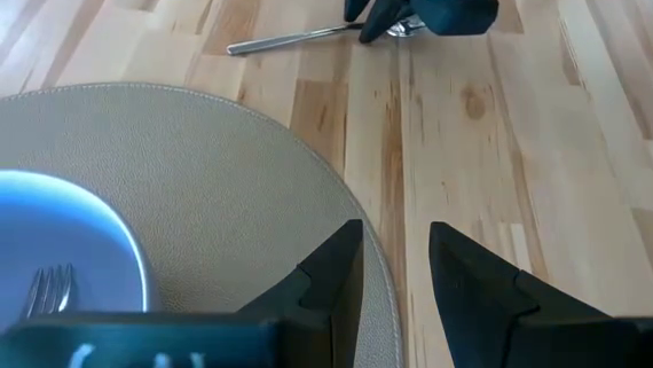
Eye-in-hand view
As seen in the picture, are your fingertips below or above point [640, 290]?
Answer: In the picture, the fingertips are above point [640, 290].
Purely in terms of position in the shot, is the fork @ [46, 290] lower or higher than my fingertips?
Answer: The fork @ [46, 290] is lower in the shot.
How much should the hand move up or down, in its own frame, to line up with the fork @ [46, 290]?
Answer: You'd move 7.3 cm down.
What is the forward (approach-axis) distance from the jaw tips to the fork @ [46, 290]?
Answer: 7.2 cm from the fingertips.
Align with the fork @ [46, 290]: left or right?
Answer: Going by the photo, left.
